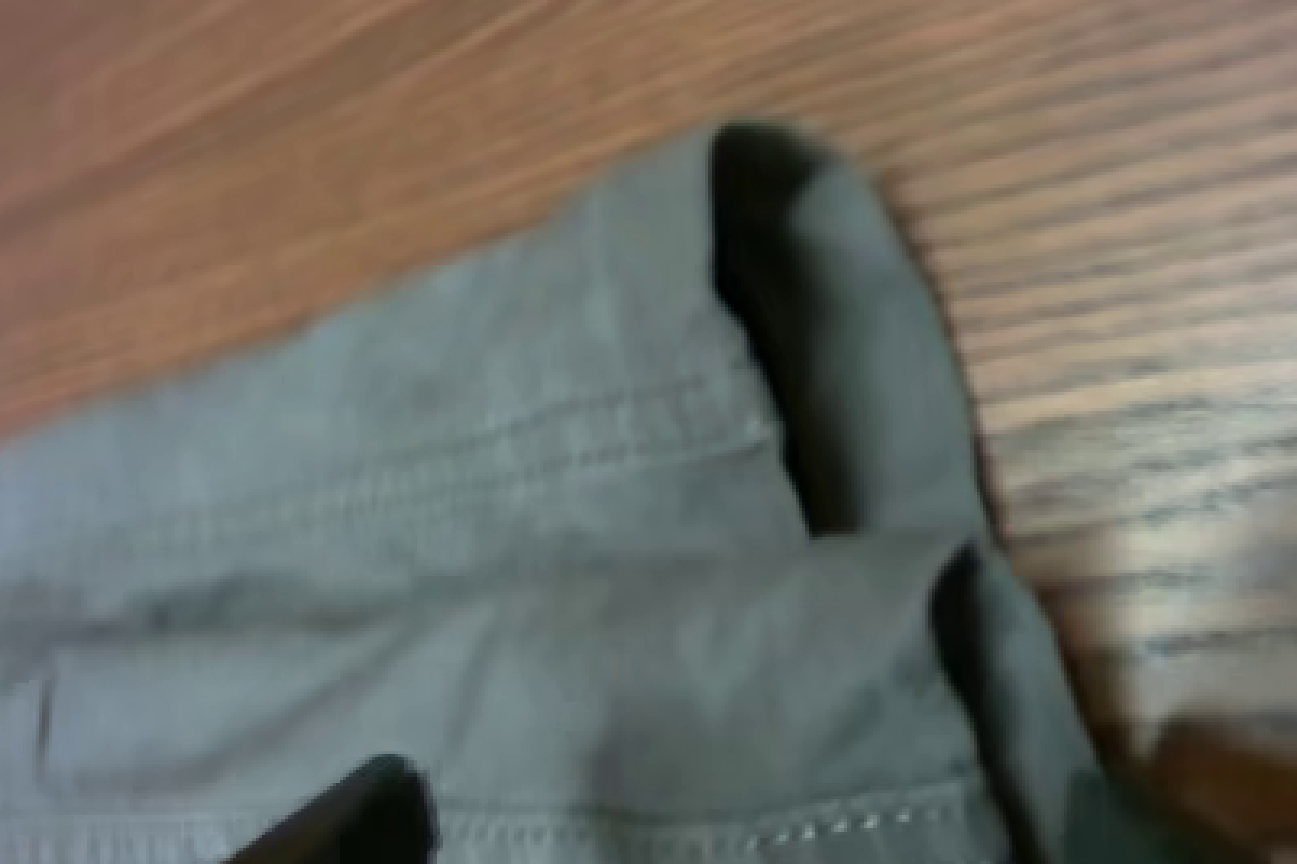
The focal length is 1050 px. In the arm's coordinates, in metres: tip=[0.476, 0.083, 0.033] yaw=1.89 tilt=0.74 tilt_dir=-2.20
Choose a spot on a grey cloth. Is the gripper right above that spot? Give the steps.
Grey cloth: pixel (541, 535)
Spot straight below the gripper: (873, 765)
Offset right in the picture ≈ -0.055 m
Offset up in the picture ≈ 0.028 m
Picture right, in the arm's axes = (cos(yaw), sin(yaw)) = (cos(1.89), sin(1.89)) = (-0.314, 0.949)
Picture up, in the arm's axes = (-sin(yaw), cos(yaw)) = (-0.949, -0.314)
Move = offset right × picture right + offset up × picture up = -0.055 × (-0.314, 0.949) + 0.028 × (-0.949, -0.314) = (-0.009, -0.061) m
New position = tip + move = (0.476, 0.083) + (-0.009, -0.061) = (0.467, 0.022) m
Distance to move = √((-0.009)² + (-0.061)²) = 0.062 m
Lined up (within 0.02 m)? 0.062 ≥ 0.02, so no
